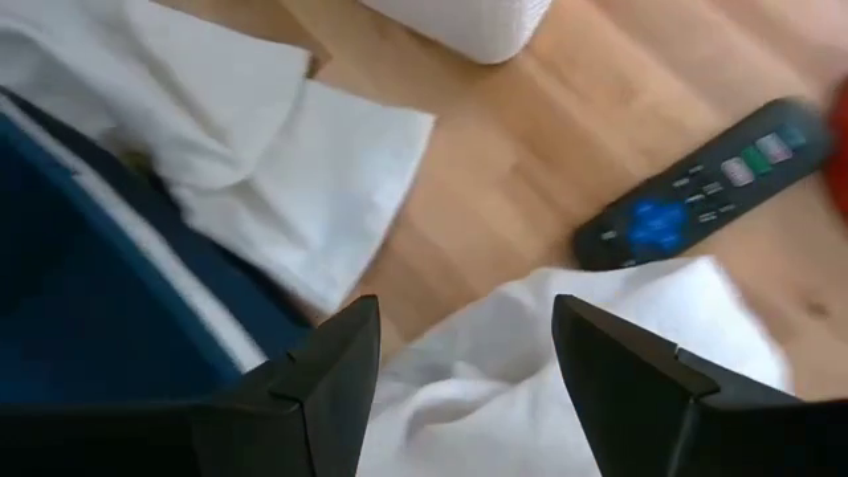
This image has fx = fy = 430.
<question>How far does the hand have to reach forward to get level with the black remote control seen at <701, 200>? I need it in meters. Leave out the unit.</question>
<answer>0.117</answer>
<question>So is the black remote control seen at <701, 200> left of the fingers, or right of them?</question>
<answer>right</answer>
